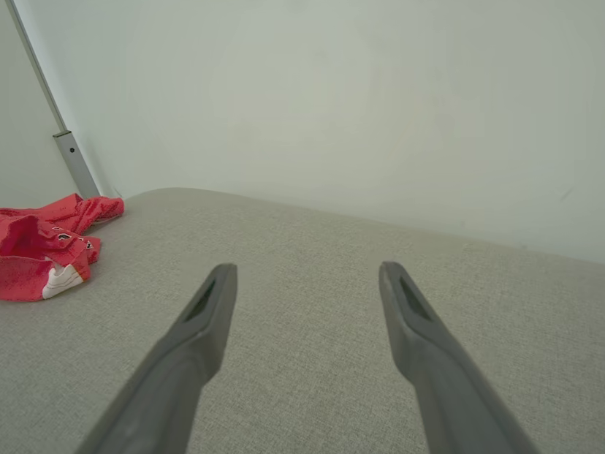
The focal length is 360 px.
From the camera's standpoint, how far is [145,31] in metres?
0.671

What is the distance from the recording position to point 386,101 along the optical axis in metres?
0.497

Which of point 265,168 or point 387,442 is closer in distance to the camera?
point 387,442

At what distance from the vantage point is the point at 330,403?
0.215 m

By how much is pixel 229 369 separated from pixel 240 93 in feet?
1.650

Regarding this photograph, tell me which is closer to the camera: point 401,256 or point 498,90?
point 401,256

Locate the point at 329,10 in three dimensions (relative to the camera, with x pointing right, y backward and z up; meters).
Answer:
(0.036, -0.483, 0.291)

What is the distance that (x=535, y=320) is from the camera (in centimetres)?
25.2

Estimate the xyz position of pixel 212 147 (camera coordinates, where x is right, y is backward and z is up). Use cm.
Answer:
(-17.6, -72.5, 15.8)

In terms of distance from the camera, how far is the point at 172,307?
0.309m

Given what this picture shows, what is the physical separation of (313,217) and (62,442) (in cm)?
30.6

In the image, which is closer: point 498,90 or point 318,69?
point 498,90

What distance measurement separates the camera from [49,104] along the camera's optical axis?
87.7 centimetres

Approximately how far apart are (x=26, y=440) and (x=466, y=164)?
525mm

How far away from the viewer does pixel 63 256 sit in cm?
37.7

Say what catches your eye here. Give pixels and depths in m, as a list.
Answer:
- red garment (28, 248): 0.360 m

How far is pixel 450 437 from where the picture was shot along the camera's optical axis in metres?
0.060

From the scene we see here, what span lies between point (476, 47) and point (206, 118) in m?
0.480
